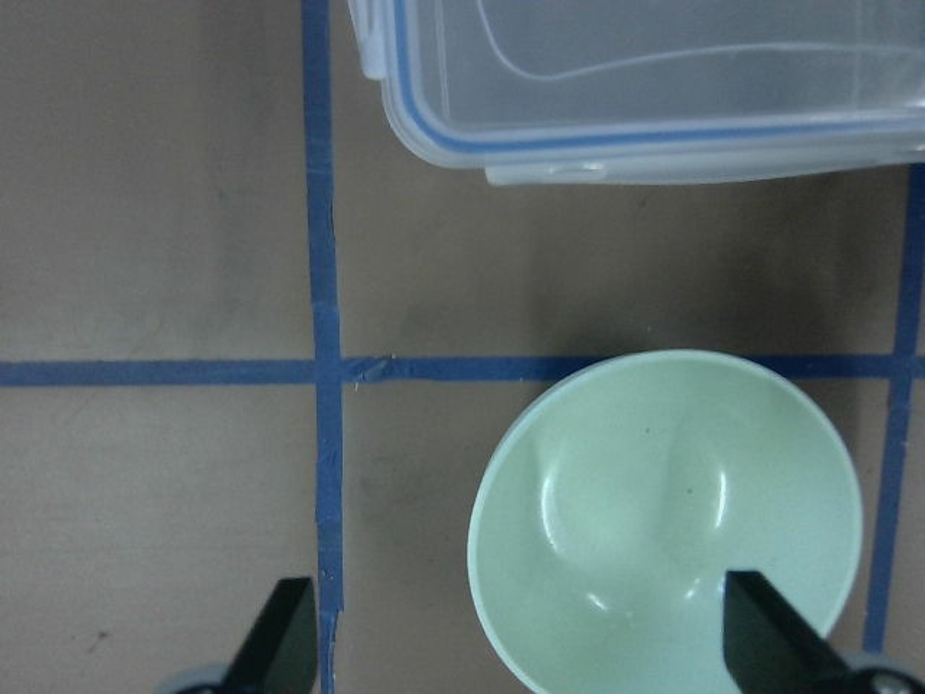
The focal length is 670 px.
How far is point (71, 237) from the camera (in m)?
0.25
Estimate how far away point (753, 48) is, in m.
0.18
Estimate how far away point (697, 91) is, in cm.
18.2
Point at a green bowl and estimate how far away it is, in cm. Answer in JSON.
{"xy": [659, 470], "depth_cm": 27.4}
